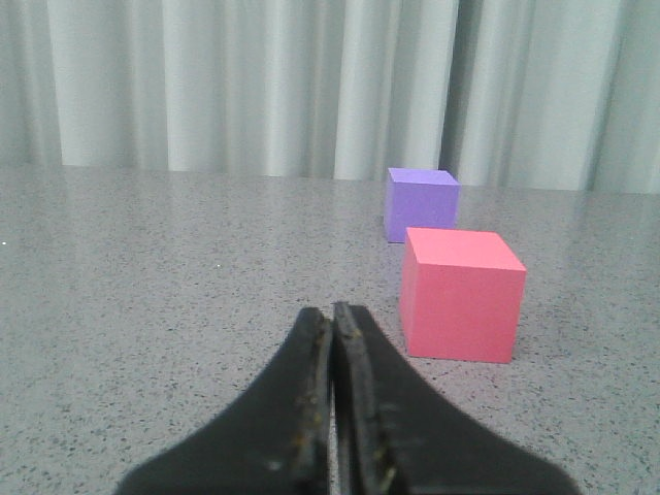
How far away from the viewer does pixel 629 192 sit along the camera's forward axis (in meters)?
0.76

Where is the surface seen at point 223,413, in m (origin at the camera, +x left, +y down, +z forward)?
(0.016, 0.027, 0.073)

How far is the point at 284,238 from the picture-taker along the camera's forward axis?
1.553 feet

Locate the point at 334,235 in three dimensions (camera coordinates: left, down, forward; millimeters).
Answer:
(-4, 11, 490)

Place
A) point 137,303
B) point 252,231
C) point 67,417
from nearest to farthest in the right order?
point 67,417
point 137,303
point 252,231

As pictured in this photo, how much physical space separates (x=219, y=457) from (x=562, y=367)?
285 millimetres

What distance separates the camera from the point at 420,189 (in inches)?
18.24

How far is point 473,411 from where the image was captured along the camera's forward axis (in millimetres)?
265

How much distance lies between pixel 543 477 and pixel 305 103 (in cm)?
67.5

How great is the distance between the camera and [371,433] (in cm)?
7.2

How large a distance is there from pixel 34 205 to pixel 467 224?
0.46 metres

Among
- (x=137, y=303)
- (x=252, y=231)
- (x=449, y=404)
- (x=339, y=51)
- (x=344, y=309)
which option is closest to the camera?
(x=449, y=404)

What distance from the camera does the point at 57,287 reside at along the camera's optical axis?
1.176 feet

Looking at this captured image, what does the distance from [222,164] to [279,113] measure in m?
0.12

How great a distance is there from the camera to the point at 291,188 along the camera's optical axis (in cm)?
65.4

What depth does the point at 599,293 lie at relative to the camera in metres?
0.40

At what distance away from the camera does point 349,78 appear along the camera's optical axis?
66.9 cm

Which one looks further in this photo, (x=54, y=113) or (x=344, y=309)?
(x=54, y=113)

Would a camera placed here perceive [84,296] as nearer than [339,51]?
Yes

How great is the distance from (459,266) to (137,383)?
0.18 meters

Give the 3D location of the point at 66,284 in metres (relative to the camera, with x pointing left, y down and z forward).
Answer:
(0.189, 0.043, 0.364)

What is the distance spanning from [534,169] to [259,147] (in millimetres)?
401
